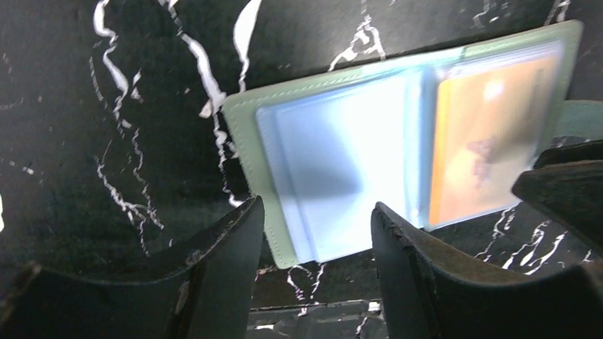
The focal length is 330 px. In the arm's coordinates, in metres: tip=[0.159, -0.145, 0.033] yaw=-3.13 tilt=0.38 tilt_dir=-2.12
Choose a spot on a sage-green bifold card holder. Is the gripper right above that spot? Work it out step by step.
Sage-green bifold card holder: pixel (415, 132)
Where the gripper would land: (309, 189)
Gap right in the image ≈ 0.050 m
Gap up in the image ≈ 0.026 m
Image right, in the arm's axes = (cos(yaw), sin(yaw)) = (cos(-3.13), sin(-3.13)) = (-1.000, -0.012)
Image up, in the arm's axes = (-sin(yaw), cos(yaw)) = (0.012, -1.000)
Move = gap right × image right + gap up × image up = 0.050 × (-1.000, -0.012) + 0.026 × (0.012, -1.000) = (-0.050, -0.027) m
Target = tip + move = (0.159, -0.145) + (-0.050, -0.027) = (0.109, -0.172) m
Length of the move = √((-0.050)² + (-0.027)²) = 0.057 m
Lined up (within 0.02 m)? 0.057 ≥ 0.02, so no
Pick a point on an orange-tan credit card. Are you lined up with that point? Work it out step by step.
Orange-tan credit card: pixel (492, 101)
Where the gripper would land: (309, 189)
Gap right in the image ≈ 0.085 m
Gap up in the image ≈ 0.040 m
Image right, in the arm's axes = (cos(yaw), sin(yaw)) = (cos(-3.13), sin(-3.13)) = (-1.000, -0.012)
Image up, in the arm's axes = (-sin(yaw), cos(yaw)) = (0.012, -1.000)
Move = gap right × image right + gap up × image up = 0.085 × (-1.000, -0.012) + 0.040 × (0.012, -1.000) = (-0.085, -0.041) m
Target = tip + move = (0.159, -0.145) + (-0.085, -0.041) = (0.074, -0.186) m
Length of the move = √((-0.085)² + (-0.041)²) = 0.094 m
Lined up (within 0.02 m)? 0.094 ≥ 0.02, so no
